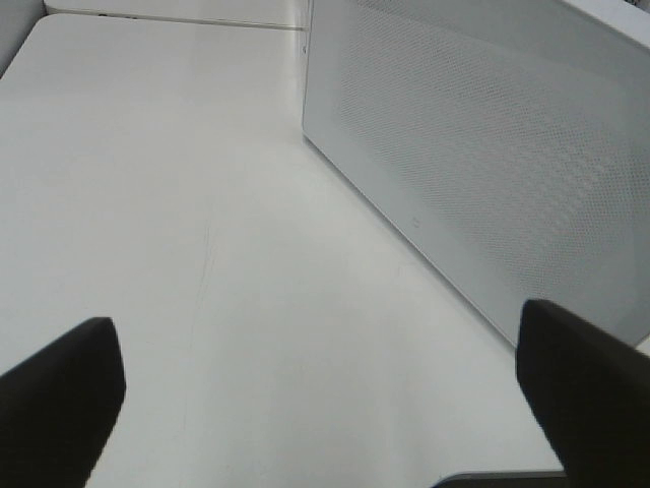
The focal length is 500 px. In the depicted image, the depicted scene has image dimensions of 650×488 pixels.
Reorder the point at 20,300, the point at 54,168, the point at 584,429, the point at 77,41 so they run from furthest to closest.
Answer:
the point at 77,41 > the point at 54,168 > the point at 20,300 > the point at 584,429

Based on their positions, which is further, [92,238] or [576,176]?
[92,238]

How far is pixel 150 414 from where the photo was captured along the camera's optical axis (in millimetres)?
349

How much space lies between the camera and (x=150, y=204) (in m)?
0.47

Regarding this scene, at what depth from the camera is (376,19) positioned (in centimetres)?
38.6

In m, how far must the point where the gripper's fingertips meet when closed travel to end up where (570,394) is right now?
0.05

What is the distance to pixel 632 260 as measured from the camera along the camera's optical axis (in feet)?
0.96

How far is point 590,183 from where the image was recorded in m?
0.29

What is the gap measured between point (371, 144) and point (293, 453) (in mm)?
262

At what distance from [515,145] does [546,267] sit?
0.09 meters

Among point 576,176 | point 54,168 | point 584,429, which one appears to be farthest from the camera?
point 54,168

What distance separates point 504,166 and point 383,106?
121 mm

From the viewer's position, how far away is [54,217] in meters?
0.45

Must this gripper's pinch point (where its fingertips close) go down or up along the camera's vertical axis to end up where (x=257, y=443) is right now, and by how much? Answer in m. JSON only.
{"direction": "down", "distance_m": 0.119}

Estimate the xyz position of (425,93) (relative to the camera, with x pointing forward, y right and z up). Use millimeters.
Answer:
(375, 76, 96)

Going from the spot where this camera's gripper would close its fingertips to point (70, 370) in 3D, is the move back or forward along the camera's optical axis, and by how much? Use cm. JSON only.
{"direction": "back", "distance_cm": 2.3}

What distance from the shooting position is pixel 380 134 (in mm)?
438

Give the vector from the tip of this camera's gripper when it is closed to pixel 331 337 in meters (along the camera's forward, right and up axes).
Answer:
(0.278, 0.007, -0.060)

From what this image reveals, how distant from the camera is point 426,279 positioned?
444 mm

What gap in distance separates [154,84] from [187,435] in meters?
0.41

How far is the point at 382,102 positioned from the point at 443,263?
0.15 meters

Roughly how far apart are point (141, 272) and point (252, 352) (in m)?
0.12

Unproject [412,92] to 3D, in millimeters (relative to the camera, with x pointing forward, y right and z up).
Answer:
(384, 68, 99)

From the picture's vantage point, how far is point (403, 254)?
0.46 metres

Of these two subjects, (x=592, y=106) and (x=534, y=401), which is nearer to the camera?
(x=534, y=401)

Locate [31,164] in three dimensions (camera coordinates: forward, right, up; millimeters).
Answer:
(493, -284, 56)

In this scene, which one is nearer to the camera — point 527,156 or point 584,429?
point 584,429
